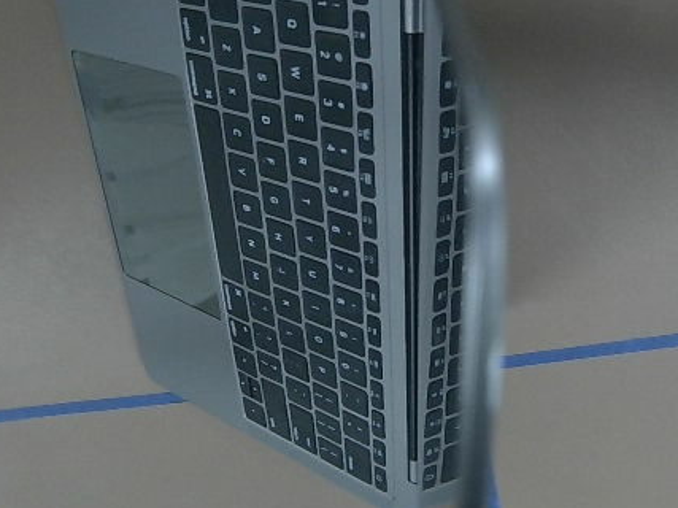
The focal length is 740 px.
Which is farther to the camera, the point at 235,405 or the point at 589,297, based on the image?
the point at 235,405

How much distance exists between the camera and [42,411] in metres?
0.54

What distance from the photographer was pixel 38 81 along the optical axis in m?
0.41

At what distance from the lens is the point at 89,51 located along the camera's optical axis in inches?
15.41

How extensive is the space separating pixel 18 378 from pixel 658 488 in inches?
17.66

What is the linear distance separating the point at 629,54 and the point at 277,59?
0.604ft

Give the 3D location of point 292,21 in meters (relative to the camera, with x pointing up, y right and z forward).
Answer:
(0.090, -0.018, 0.283)

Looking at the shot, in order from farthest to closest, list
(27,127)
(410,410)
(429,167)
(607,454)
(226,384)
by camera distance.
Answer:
(607,454)
(226,384)
(27,127)
(410,410)
(429,167)

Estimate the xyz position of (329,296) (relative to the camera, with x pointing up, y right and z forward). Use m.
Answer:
(-0.020, -0.004, 0.348)

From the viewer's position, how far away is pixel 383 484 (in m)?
0.40

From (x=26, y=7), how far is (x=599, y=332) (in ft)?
1.22

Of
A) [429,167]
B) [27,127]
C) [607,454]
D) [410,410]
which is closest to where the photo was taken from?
[429,167]

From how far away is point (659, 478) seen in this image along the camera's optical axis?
499 mm

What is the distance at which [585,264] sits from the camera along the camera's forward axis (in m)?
0.42

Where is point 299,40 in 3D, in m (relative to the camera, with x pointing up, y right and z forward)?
(0.083, -0.015, 0.285)

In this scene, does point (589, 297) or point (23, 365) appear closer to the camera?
point (589, 297)

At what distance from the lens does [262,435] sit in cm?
46.1

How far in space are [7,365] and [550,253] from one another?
37.0 centimetres

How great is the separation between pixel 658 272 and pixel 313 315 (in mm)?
206

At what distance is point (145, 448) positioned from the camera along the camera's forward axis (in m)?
0.54

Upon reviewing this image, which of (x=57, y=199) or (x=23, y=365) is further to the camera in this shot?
(x=23, y=365)

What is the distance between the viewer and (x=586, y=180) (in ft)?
1.30

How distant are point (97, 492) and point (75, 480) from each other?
0.062 ft
